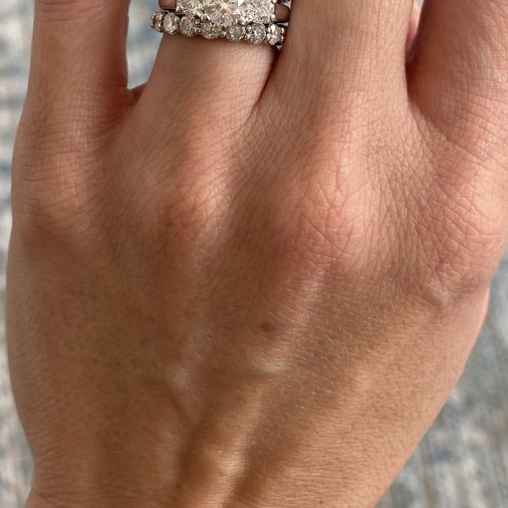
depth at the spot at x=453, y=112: 8.5 inches
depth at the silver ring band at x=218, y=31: 8.4 inches
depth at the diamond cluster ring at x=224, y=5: 8.3 inches
